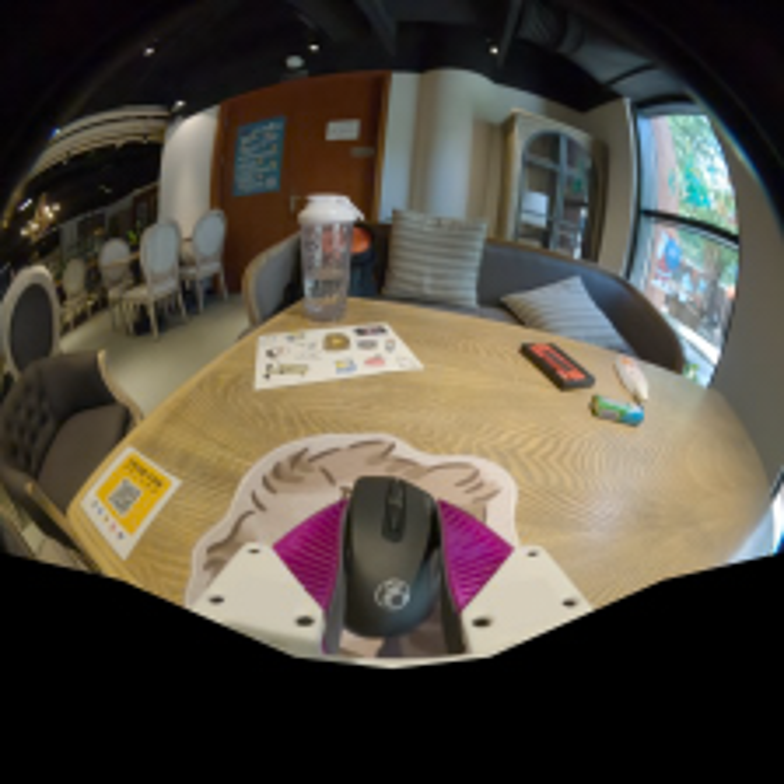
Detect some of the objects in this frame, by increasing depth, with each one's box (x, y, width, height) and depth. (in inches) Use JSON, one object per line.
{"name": "green battery", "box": [592, 396, 52, 31], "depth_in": 12.9}
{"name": "clear plastic bottle", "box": [298, 196, 66, 126], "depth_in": 16.3}
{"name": "white sticker sheet", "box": [256, 322, 168, 66], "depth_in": 17.1}
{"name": "gray sofa", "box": [242, 224, 444, 150], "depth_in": 44.2}
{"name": "striped gray pillow", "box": [500, 276, 134, 78], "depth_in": 44.3}
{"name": "striped gray pillow", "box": [382, 210, 104, 98], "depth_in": 49.0}
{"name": "white chair", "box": [122, 220, 64, 120], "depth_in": 67.3}
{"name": "white chair", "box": [182, 210, 46, 102], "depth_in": 90.5}

